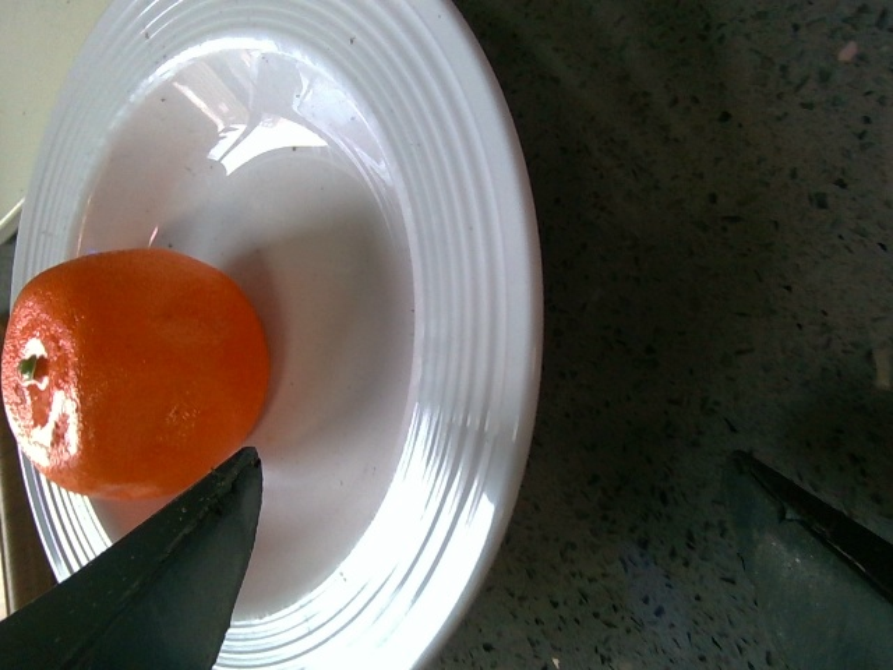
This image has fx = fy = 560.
**Question:** Quick one, camera's view: which side of the orange located at 137,359 is farther from the gripper, right or left?
**Answer:** Left.

**Question:** Would the orange located at 137,359 appear on the right or left if this photo were shown mirrored?
**Answer:** Right.

